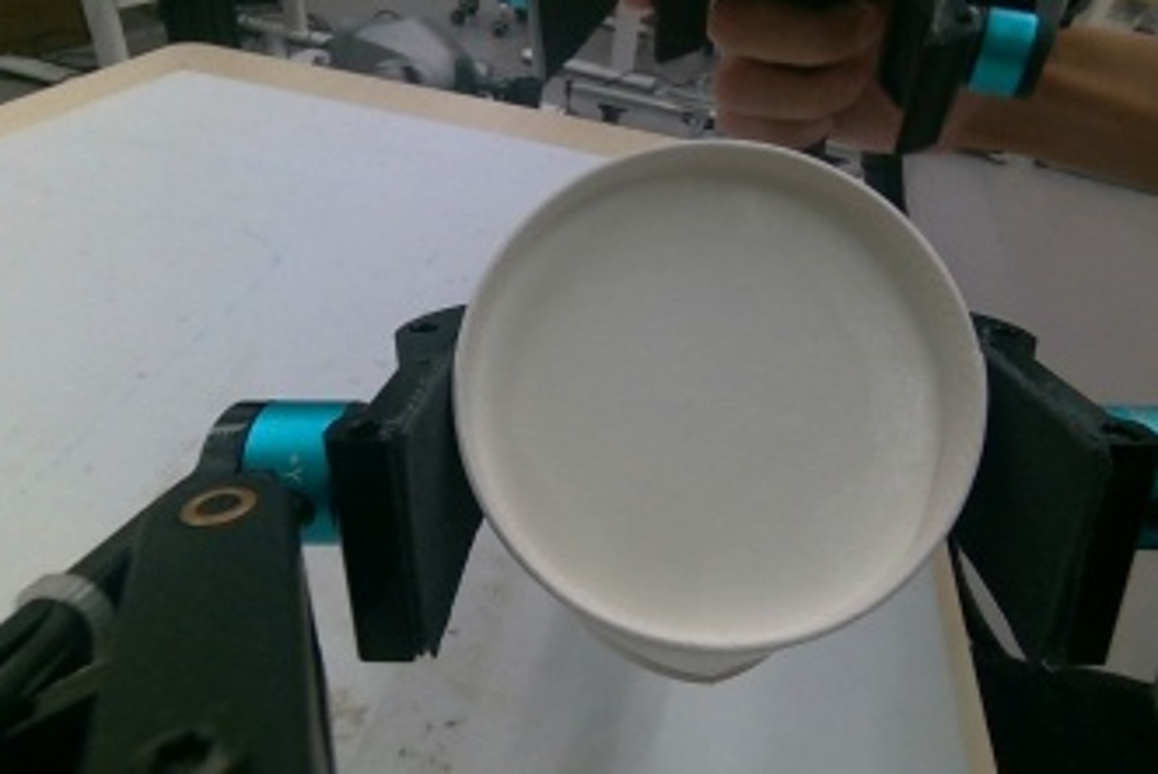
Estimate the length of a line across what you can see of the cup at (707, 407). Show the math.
Actual size ≈ 5.3 cm
Edges: (538, 577), (897, 218)
Apparent size = √((897 − 538)² + (577 − 218)²) = 508 px
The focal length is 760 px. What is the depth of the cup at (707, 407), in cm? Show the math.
Distance from the camera = focal length × actual size ÷ apparent size = 760 × 5.3 ÷ 508 = 7.9 cm
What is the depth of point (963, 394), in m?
0.078
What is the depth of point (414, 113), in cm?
54.6
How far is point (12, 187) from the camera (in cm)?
38.0
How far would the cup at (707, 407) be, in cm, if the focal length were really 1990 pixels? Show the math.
Distance from the camera = focal length × actual size ÷ apparent size = 1990 × 5.3 ÷ 508 = 20.8 cm
